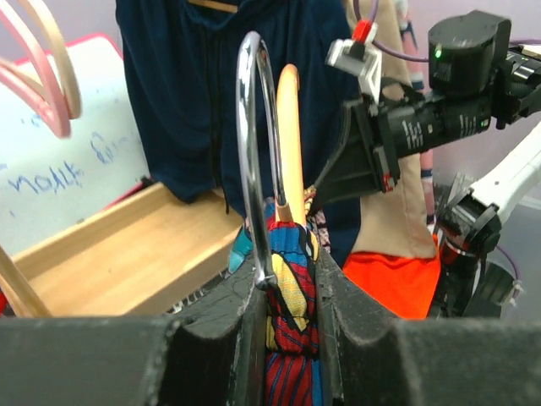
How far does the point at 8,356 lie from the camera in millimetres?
33

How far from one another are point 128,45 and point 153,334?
0.706 metres

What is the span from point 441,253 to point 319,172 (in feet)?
0.828

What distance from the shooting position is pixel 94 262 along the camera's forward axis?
2.184 ft

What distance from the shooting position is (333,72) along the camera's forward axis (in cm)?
50.7

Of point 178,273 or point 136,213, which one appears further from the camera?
point 136,213

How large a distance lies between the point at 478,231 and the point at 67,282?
66.3cm

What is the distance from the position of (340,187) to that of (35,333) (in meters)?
0.376

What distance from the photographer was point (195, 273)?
59.8 cm

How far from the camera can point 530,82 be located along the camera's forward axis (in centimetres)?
34.8

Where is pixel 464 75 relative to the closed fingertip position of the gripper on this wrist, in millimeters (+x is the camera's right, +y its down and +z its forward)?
(167, -135, 168)

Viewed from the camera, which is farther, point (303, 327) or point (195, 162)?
point (195, 162)

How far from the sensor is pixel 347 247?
0.623 m

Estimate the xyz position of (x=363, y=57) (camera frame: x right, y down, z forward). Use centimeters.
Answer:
(9.1, -14.1, 34.7)

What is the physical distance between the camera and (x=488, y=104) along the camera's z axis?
0.351m

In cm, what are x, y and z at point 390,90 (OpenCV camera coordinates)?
(18.0, -16.8, 53.7)

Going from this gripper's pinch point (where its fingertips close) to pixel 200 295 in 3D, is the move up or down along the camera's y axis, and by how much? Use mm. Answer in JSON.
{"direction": "down", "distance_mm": 133}

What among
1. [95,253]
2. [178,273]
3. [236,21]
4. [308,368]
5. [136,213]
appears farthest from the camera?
[136,213]

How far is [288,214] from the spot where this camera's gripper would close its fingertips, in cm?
2.4

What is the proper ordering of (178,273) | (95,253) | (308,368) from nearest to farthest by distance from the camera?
(308,368) → (178,273) → (95,253)

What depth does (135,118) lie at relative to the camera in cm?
74.4

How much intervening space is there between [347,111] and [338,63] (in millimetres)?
47

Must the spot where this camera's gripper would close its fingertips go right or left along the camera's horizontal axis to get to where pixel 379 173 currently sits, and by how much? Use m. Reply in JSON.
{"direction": "right", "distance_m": 0.105}

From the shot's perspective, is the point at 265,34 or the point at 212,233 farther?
the point at 212,233

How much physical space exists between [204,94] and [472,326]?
646 millimetres

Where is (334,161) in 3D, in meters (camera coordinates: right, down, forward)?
(0.068, -0.043, 0.385)

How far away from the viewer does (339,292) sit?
0.296 ft
